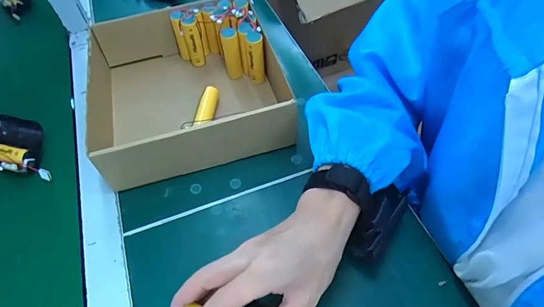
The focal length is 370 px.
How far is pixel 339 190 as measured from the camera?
325 millimetres

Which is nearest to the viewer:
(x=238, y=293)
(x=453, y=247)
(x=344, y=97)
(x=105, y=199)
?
(x=238, y=293)

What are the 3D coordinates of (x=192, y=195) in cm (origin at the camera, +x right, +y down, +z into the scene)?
(-9.1, 4.8, 42.2)

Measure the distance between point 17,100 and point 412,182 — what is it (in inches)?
24.45

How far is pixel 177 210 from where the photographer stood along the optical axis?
0.412 meters

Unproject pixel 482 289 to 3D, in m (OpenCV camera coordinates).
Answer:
(0.168, 0.109, 0.309)

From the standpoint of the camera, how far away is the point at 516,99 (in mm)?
208

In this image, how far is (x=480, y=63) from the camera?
26.9 cm

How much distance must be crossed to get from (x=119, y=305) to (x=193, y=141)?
17.5cm

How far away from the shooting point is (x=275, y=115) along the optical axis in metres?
0.404

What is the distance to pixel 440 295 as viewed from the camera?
34.8 centimetres

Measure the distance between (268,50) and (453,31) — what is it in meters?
0.252

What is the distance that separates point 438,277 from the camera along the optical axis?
14.02 inches

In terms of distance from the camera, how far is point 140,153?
15.26 inches

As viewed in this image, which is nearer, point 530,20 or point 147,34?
point 530,20

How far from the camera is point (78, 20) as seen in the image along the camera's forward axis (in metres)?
0.607

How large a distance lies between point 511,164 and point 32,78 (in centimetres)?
64.7

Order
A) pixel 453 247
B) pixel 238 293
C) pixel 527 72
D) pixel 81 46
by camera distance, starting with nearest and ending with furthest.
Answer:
pixel 527 72 → pixel 238 293 → pixel 453 247 → pixel 81 46

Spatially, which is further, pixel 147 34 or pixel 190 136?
pixel 147 34

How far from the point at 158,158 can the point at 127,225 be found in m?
0.081

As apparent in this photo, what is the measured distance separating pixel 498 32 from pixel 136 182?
1.205 ft

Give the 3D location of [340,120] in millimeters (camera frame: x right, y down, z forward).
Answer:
(64, -31, 353)

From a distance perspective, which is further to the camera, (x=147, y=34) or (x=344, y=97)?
(x=147, y=34)
